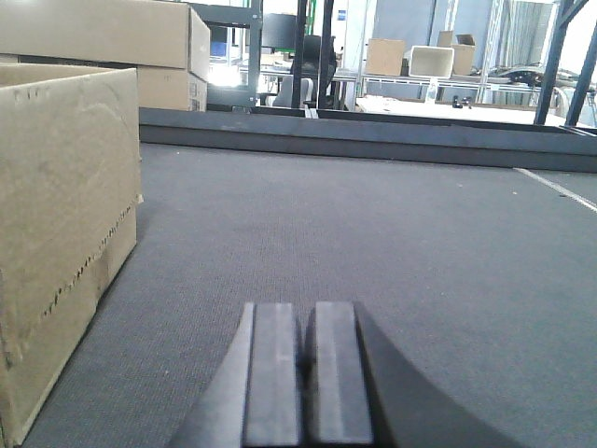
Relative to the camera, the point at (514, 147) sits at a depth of 40 in.
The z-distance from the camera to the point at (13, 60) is 37 in.
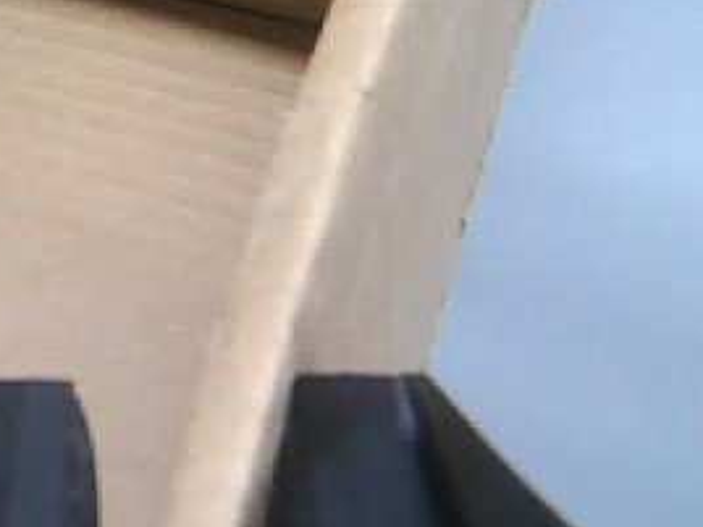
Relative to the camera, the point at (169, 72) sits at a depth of 14 in.
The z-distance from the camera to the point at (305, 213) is 4 in.
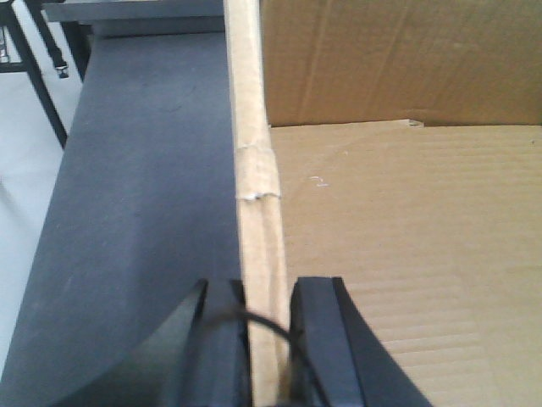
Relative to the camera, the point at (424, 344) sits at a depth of 11 in.
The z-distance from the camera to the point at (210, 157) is 28 in.
